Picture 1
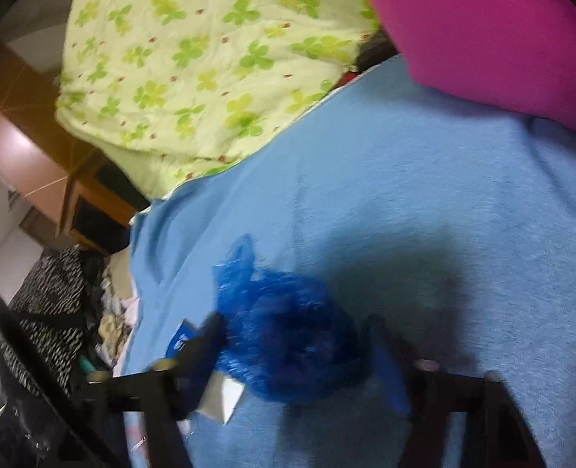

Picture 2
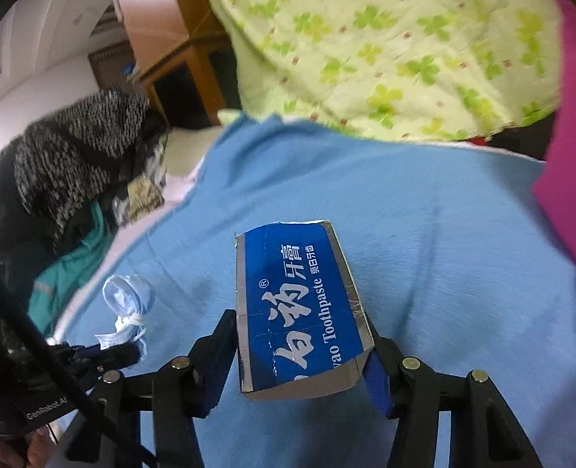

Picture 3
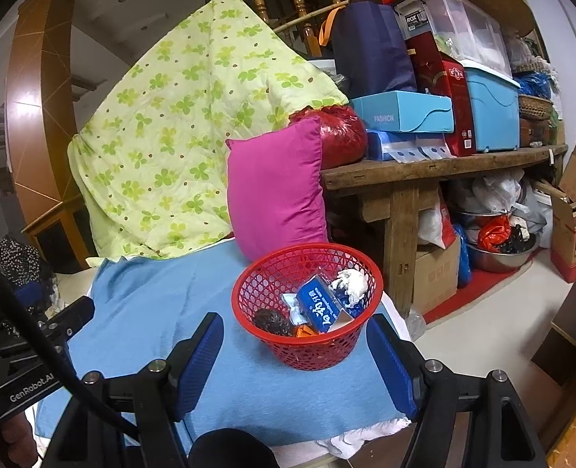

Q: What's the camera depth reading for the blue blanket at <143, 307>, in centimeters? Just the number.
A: 65.0
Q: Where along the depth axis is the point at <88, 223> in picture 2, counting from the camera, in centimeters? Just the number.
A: 47.0
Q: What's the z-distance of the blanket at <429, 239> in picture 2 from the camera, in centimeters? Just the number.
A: 24.0
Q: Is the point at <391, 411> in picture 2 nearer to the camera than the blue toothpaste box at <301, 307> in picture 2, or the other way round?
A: point at <391, 411> in picture 2
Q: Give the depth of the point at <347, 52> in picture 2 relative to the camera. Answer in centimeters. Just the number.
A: 58.8
